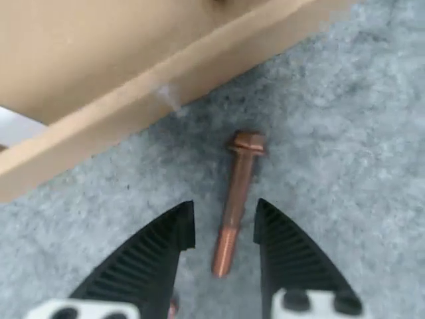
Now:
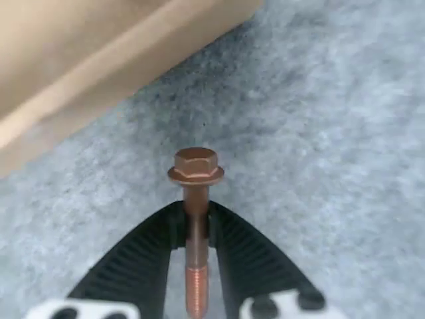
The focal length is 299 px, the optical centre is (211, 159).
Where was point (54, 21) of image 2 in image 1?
[141, 26]
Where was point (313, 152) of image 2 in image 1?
[374, 162]
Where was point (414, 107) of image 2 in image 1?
out of view
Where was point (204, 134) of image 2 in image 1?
[269, 137]
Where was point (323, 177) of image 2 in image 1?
[385, 188]
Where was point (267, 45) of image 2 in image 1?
[333, 57]
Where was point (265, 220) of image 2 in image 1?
[323, 230]
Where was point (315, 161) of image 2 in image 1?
[376, 172]
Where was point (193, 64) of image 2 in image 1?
[263, 70]
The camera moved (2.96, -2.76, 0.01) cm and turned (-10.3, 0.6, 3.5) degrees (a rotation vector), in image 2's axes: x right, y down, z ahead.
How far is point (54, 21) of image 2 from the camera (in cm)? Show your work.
Same point in image 1: (141, 26)
Lens distortion: small
Corrected for the turn = (141, 26) rotated by (10.3, -0.6, -3.5) degrees = (120, -40)
Shift in x = 120 - 54 = 66 px
Pixels from centre = 120 - 211 = -91 px
Depth = (focal length × move right - pixels from centre × move ahead) / shift = (299 × 2.96 - (-91) × 0.01) / 66 = (885.04 - (-0.91)) / 66 = 885.95 / 66 = 13.4 cm
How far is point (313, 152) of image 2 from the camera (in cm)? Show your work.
Same point in image 1: (374, 162)
Lens distortion: small
Corrected for the turn = (374, 162) rotated by (10.3, -0.6, -3.5) degrees = (371, 98)
Shift in x = 371 - 313 = 58 px
Pixels from centre = 371 - 211 = 160 px
Depth = (focal length × move right - pixels from centre × move ahead) / shift = (299 × 2.96 - 160 × 0.01) / 58 = (885.04 - 1.6) / 58 = 883.44 / 58 = 15.2 cm
